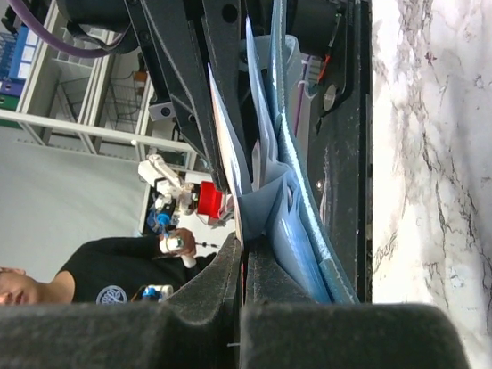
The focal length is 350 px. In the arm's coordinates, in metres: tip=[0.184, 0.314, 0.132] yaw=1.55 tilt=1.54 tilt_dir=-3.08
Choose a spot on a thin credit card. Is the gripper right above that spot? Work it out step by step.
Thin credit card: pixel (228, 142)
Where the gripper would land: (482, 271)
Gap right in the image ≈ 0.029 m (measured parallel to the ground, though from here the point appears left of the landing spot)
Gap up in the image ≈ 0.025 m
Image right, in the arm's axes = (cos(yaw), sin(yaw)) = (cos(1.55), sin(1.55)) = (0.021, 1.000)
Image up, in the arm's axes = (-sin(yaw), cos(yaw)) = (-1.000, 0.021)
Move = gap right × image right + gap up × image up = 0.029 × (0.021, 1.000) + 0.025 × (-1.000, 0.021) = (-0.024, 0.030) m
Goal = tip + move = (0.184, 0.314) + (-0.024, 0.030) = (0.160, 0.344) m
Length of the move = √((-0.024)² + 0.030²) = 0.038 m
Lined up (within 0.02 m)? 0.038 ≥ 0.02, so no
